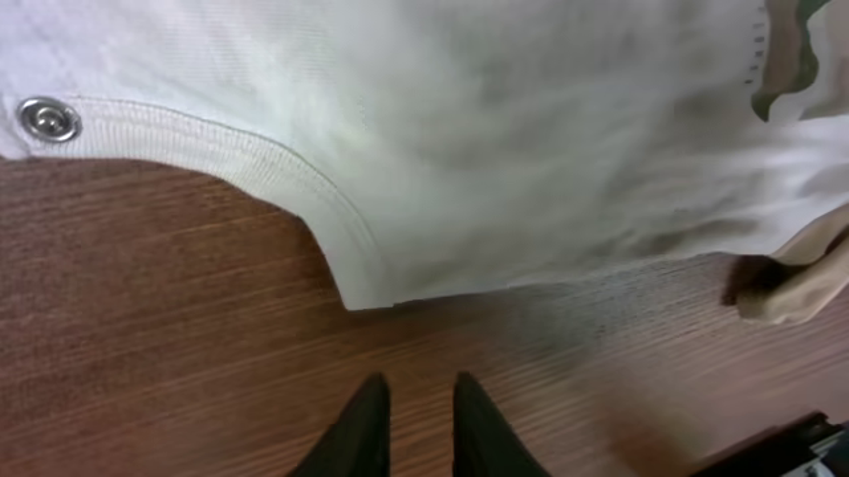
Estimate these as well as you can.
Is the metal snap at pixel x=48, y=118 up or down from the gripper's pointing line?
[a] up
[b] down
a
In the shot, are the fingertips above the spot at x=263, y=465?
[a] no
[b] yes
b
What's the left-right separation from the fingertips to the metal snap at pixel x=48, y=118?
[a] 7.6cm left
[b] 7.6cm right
a
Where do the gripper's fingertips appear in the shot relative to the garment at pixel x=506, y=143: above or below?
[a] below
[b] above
a
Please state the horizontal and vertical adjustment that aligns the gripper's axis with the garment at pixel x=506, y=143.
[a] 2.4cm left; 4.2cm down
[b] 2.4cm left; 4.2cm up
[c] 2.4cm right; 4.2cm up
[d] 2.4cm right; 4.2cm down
c
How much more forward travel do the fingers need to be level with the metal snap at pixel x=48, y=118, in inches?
0.7in
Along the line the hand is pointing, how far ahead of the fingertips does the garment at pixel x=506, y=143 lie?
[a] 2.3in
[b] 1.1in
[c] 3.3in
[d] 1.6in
a
